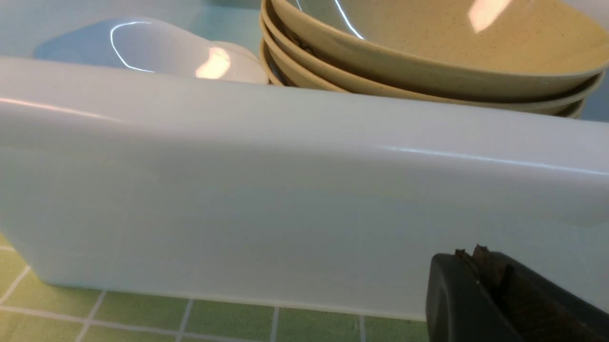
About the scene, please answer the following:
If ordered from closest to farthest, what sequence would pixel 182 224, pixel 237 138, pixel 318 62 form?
pixel 237 138 < pixel 182 224 < pixel 318 62

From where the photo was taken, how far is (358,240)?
168 mm

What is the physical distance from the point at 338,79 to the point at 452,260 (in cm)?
13.4

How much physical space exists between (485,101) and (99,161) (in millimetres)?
173

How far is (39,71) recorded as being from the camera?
0.141m

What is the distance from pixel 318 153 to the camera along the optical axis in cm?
13.1

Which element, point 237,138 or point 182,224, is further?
point 182,224

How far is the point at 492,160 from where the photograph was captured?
12.7 centimetres

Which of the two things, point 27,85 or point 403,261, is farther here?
point 403,261

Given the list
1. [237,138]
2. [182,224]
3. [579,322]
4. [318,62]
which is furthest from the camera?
[318,62]

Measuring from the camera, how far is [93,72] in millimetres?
143

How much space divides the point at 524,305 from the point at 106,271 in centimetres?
18.0

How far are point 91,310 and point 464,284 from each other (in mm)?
189

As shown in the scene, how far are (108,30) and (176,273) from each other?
7.13 inches

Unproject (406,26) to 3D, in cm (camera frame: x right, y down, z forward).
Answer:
(8.0, -12.1, 34.7)

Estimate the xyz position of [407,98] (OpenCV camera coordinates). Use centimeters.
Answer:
(5.0, -3.8, 21.1)

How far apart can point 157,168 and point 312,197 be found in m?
0.052

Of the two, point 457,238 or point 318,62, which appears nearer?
point 457,238

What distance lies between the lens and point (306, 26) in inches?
8.53

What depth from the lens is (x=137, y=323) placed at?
212 millimetres

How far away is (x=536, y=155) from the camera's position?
13.0 centimetres

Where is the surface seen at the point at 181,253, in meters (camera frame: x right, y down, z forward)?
(-0.054, 0.033, 0.185)

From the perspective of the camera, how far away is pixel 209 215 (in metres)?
0.161
